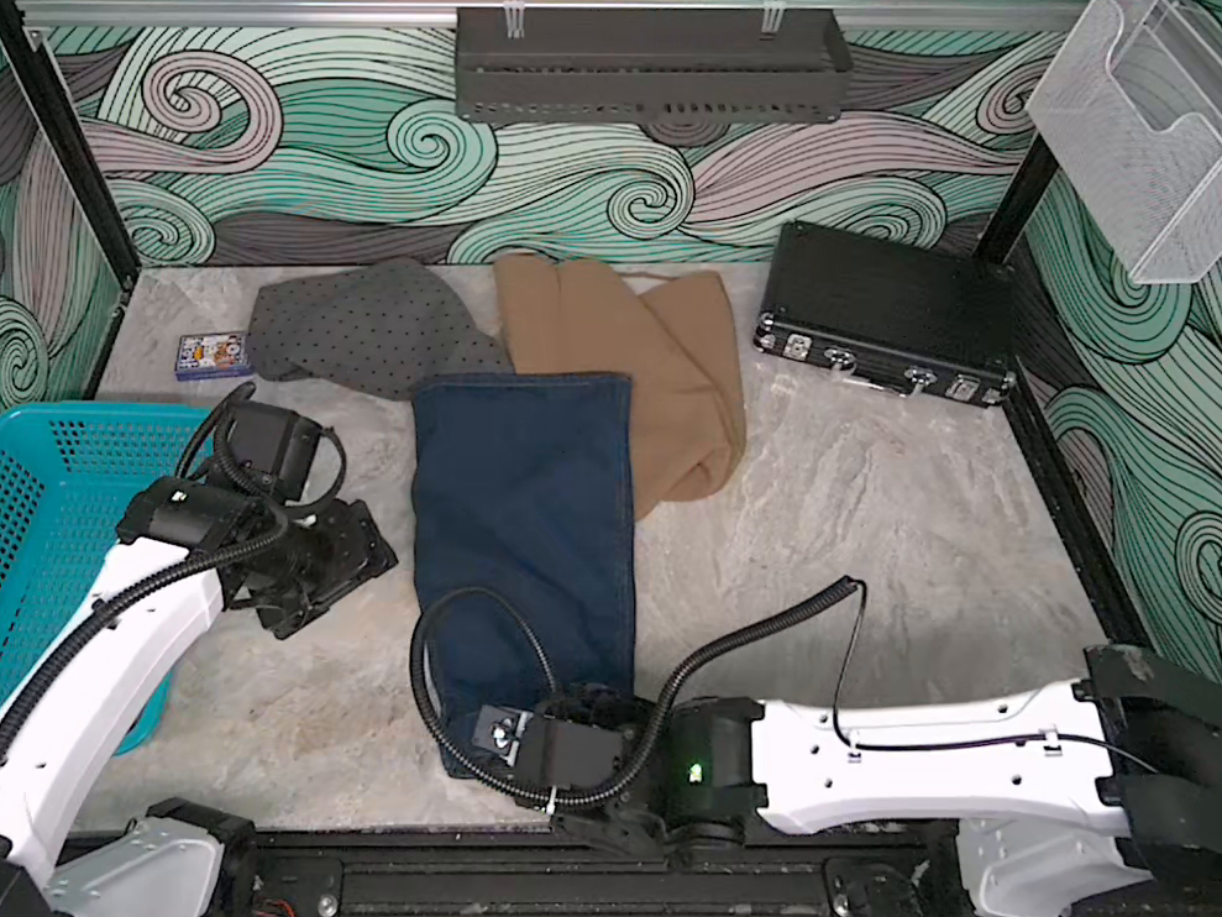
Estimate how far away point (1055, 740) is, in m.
0.44
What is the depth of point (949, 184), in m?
1.18
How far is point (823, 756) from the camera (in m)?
0.50
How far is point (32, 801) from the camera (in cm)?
41.7
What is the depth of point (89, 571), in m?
0.95
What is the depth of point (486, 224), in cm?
122.4
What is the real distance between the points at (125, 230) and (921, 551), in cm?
107.4
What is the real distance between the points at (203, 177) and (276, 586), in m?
0.68
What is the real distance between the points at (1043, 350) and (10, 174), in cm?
126.5
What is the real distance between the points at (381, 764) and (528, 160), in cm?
71.7
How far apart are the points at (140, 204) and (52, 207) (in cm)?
12.5
